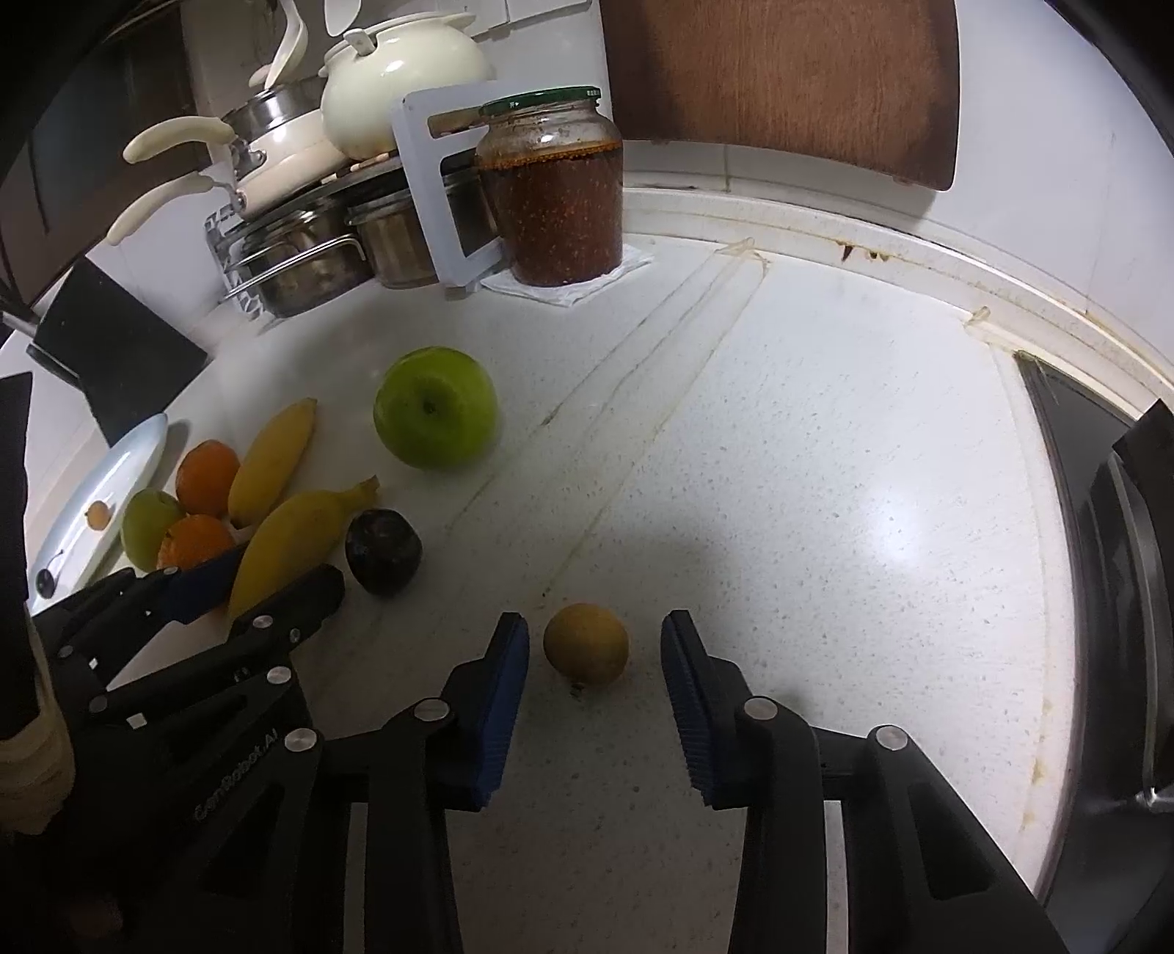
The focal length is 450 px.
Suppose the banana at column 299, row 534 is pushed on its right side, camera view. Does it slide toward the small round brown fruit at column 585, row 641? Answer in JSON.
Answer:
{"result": "no"}
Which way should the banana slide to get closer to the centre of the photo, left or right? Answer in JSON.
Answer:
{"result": "right"}
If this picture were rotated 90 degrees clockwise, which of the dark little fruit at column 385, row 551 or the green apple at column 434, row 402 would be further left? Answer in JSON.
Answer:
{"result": "the dark little fruit"}
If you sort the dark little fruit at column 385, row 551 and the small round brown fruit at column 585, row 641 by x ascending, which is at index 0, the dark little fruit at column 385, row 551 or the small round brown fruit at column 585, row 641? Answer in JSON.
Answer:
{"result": "the dark little fruit"}
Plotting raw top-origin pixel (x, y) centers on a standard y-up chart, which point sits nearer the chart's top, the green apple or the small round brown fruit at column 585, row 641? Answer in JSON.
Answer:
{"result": "the small round brown fruit"}
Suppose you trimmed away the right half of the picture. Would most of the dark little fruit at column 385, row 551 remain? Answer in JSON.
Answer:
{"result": "yes"}
